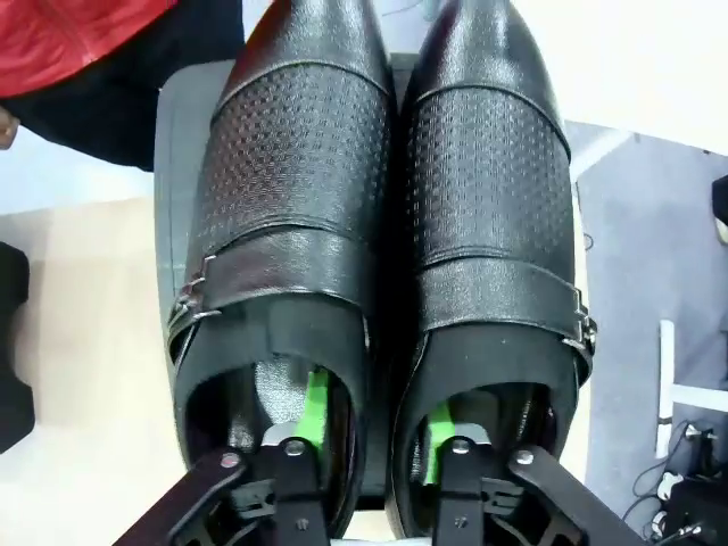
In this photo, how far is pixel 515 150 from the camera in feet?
0.427

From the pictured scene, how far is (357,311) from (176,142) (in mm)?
143

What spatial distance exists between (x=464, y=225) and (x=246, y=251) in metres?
0.065

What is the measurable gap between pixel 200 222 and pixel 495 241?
9.2cm

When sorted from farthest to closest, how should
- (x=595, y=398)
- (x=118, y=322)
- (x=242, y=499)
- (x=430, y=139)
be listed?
(x=595, y=398) > (x=118, y=322) > (x=430, y=139) > (x=242, y=499)

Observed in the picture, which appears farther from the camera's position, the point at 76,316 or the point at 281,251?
the point at 76,316

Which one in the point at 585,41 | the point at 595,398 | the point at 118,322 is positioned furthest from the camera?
the point at 595,398

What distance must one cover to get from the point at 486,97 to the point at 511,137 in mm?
19

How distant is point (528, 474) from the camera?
0.290ft

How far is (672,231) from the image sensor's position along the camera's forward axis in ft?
3.720

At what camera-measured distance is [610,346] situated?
1082 mm

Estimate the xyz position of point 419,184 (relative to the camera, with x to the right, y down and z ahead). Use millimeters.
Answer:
(18, -32, 135)

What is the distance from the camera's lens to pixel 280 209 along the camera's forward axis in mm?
116

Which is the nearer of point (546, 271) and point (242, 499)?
point (242, 499)

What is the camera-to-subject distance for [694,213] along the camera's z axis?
45.15 inches

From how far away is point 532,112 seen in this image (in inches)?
5.49

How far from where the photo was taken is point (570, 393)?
0.364ft

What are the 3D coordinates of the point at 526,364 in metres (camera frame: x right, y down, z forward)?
(0.044, 0.023, 0.106)

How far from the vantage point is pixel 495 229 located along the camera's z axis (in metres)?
0.122

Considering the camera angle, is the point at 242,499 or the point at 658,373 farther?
the point at 658,373

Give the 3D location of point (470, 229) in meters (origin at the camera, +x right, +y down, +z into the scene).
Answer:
(0.032, -0.016, 0.122)

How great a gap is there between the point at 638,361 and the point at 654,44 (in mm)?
1052

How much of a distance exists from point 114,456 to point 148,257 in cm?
16.7
